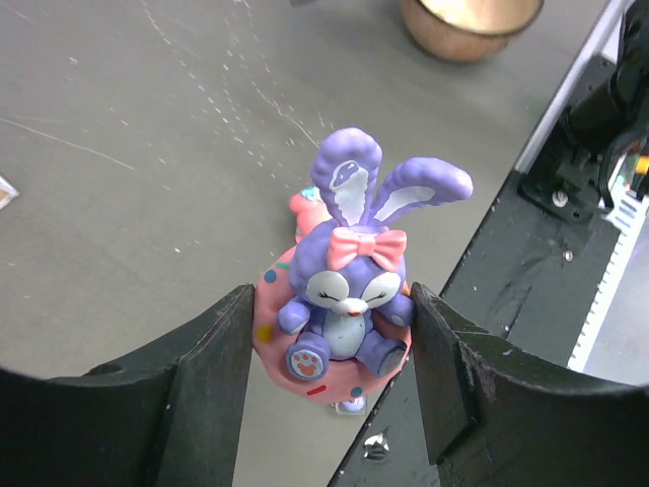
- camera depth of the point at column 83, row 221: 0.305 meters
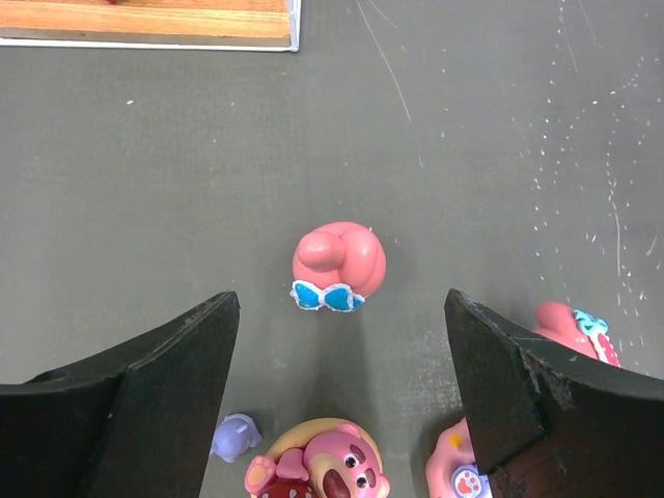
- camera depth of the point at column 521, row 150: 0.253 meters
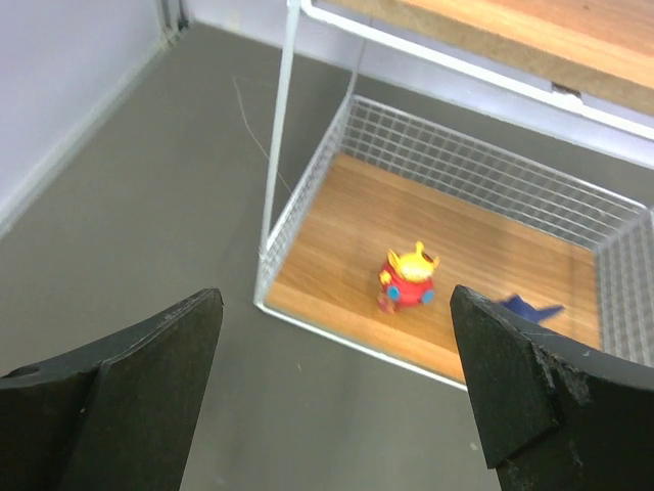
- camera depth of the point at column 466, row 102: 0.542 meters
